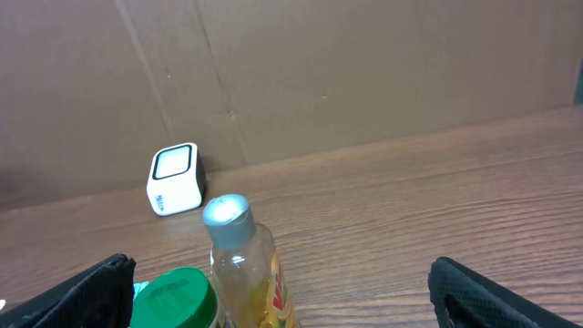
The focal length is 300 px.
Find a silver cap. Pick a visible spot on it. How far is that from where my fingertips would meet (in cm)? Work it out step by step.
Where the fingertips would meet: at (288, 271), depth ≈ 9.5 cm
Silver cap: at (228, 215), depth ≈ 18.4 cm
Ahead = object depth − fingertip depth = 18.4 − 9.5 = 8.9 cm
Right of the fingertips ≈ -3.7 cm
Down from the fingertips ≈ -0.2 cm
Straight-line distance = √(ahead² + right² + down²) = √(8.9² + (-3.7)² + (-0.2)²) = 9.6 cm
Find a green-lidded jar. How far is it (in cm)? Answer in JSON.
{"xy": [177, 302], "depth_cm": 23.4}
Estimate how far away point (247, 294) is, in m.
0.196
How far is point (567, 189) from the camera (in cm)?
36.7
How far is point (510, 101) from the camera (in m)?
0.565
